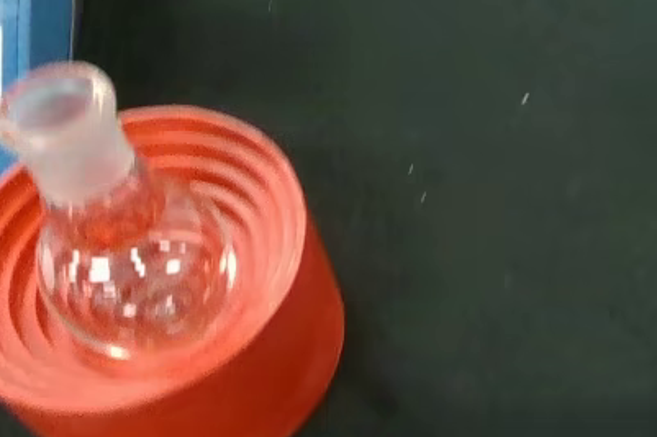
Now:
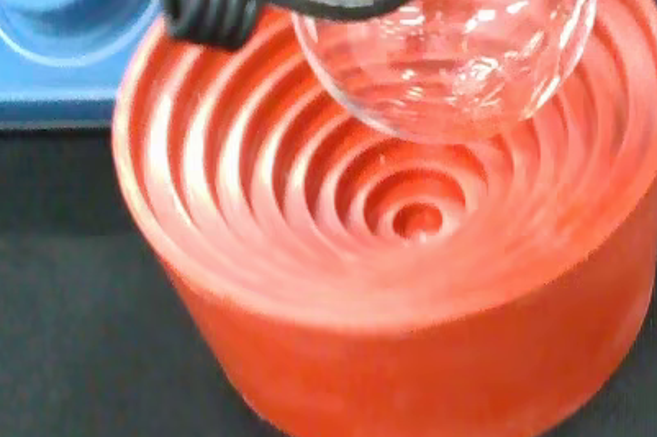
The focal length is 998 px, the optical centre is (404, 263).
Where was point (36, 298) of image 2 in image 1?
out of view
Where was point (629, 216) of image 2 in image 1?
[275, 315]
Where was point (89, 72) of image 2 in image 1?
out of view
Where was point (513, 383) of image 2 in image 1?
[229, 426]
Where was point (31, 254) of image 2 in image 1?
out of view
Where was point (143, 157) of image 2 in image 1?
out of view
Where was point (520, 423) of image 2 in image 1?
out of view
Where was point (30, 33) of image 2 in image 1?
out of view
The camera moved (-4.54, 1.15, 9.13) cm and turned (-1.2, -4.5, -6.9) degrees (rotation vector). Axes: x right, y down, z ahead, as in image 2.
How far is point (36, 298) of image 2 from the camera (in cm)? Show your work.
Same point in image 1: out of view, so can't triangulate
Depth ≈ 20.9 cm
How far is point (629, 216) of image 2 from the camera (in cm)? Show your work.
Same point in image 1: (275, 315)
Lens distortion: small
Without the rotation = (275, 315) rotated by (1.2, 4.5, 6.9) degrees = (350, 283)
Parallax in x = 350 − 629 = -279 px
Pixels from centre = 350 − 404 = -54 px
Depth = (focal length × move right − pixels from centre × move ahead) / parallax = (998 × (-4.54) − (-54) × 9.13) / (-279) = (-4530.92 − (-493.02)) / (-279) = -4037.9 / (-279) = 14.5 cm
